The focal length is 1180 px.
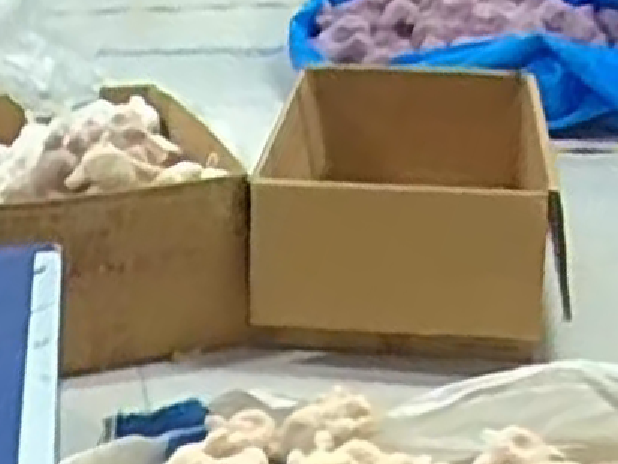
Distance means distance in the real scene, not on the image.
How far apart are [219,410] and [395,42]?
1.36m

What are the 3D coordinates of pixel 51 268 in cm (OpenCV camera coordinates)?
(-18.5, 2.6, 85.8)

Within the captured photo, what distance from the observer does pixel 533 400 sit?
4.640 feet

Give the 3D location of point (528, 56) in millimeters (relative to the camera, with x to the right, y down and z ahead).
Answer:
(497, -398, 2659)

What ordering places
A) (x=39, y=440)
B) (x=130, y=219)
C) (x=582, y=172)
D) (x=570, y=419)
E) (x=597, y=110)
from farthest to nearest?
1. (x=597, y=110)
2. (x=582, y=172)
3. (x=130, y=219)
4. (x=570, y=419)
5. (x=39, y=440)

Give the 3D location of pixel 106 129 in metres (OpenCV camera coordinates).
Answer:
(-0.305, -0.155, 1.811)

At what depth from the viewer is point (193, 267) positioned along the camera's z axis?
1.74 metres

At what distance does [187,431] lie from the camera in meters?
1.53

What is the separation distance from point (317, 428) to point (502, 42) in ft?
4.58

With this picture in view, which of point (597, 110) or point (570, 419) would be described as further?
point (597, 110)

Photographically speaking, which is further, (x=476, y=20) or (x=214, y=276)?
(x=476, y=20)

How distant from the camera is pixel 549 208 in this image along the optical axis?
1.74m

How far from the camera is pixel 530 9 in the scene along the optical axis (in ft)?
9.25

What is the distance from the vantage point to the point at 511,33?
2644mm

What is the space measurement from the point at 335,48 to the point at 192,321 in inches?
46.50

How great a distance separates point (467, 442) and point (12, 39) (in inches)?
42.97

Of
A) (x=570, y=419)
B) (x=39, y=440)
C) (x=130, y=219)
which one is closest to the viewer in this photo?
(x=39, y=440)

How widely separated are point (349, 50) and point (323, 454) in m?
1.59

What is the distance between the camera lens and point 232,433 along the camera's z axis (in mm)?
1411

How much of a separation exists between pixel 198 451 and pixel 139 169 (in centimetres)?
50.1

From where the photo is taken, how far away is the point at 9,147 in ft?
6.54

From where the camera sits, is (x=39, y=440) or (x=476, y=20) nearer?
(x=39, y=440)

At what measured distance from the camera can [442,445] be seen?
1472 millimetres
